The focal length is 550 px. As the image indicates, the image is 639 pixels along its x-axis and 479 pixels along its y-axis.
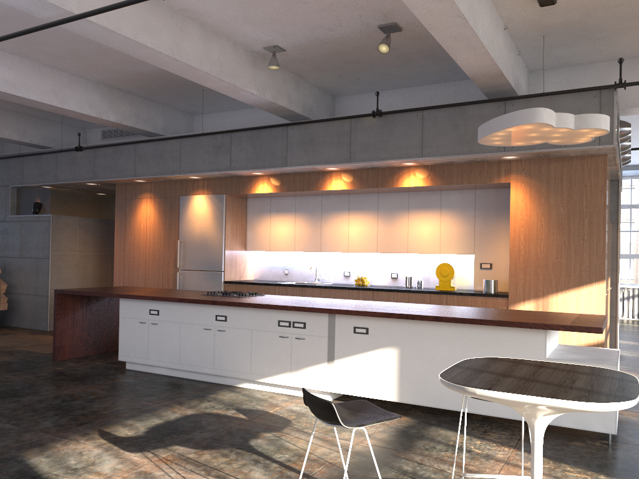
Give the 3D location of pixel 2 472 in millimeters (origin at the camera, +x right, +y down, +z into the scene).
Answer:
(-2258, 1467, 3669)

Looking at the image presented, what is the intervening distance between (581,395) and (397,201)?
6.07 m

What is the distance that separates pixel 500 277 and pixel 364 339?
9.25 feet

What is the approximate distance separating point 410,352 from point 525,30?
3692 mm

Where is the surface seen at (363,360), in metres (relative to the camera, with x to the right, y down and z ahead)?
(0.20, 1.06, 5.41)

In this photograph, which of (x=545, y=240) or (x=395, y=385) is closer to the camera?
(x=395, y=385)

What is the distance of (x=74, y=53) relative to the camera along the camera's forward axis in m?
6.97

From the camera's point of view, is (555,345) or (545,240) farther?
(545,240)

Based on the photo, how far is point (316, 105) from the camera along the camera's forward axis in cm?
816

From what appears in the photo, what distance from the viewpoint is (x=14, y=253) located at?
1065 centimetres

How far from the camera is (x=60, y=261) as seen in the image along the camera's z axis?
408 inches

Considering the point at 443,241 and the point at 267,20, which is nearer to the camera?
the point at 267,20

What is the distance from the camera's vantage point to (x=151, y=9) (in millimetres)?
5348

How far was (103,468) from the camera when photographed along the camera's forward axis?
378 centimetres

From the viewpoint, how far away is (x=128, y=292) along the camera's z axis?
7.04 meters

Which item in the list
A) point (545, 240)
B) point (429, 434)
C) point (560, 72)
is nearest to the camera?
point (429, 434)

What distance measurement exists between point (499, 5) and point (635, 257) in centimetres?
1116

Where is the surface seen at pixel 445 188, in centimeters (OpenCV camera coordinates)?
(139, -86, 752)

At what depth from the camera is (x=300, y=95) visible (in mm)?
7753

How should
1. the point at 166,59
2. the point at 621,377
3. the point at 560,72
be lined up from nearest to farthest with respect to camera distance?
the point at 621,377 < the point at 166,59 < the point at 560,72

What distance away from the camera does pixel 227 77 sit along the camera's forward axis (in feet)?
20.9

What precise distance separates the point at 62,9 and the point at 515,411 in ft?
16.7

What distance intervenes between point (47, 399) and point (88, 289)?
2374 millimetres
